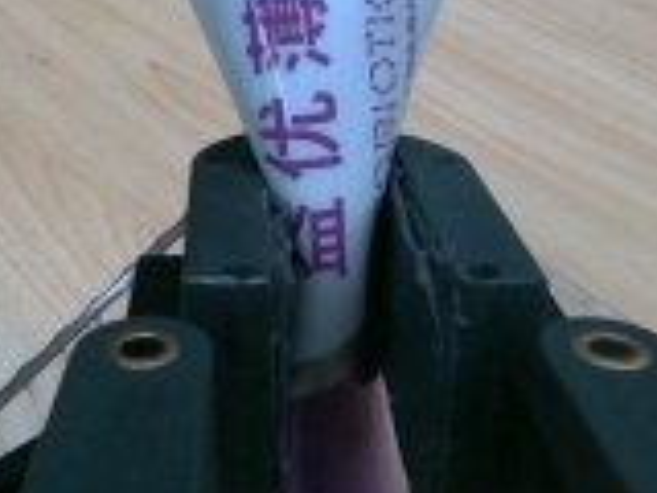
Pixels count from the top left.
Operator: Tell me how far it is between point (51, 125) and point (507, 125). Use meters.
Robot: 0.152
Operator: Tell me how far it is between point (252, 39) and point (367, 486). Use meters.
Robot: 0.050
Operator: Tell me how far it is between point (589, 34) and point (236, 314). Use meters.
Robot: 0.297
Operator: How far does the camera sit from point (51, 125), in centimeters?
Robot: 27.8
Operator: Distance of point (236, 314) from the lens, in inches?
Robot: 3.0
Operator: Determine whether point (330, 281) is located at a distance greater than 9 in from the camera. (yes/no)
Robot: No.
